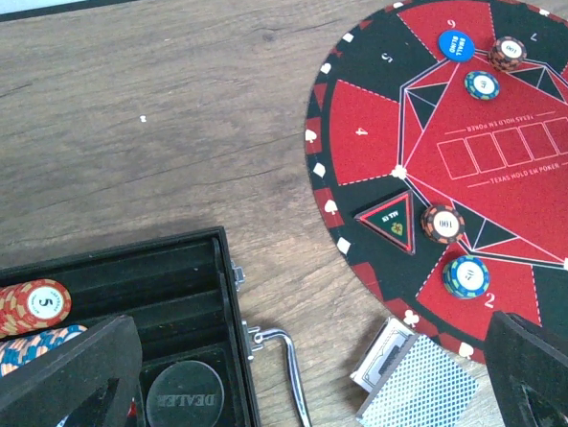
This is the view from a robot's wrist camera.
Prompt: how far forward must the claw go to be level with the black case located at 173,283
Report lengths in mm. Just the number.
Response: 204

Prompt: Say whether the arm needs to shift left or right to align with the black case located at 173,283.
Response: left

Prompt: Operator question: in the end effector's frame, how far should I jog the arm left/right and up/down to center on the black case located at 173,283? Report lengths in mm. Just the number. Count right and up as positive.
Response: -124, -139

